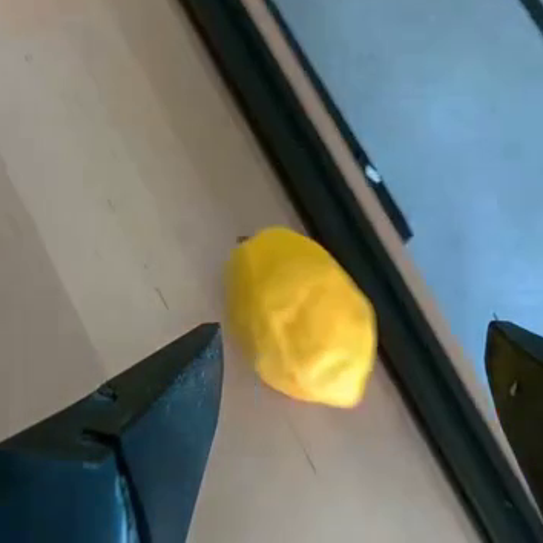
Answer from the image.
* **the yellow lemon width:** 1.7 inches.
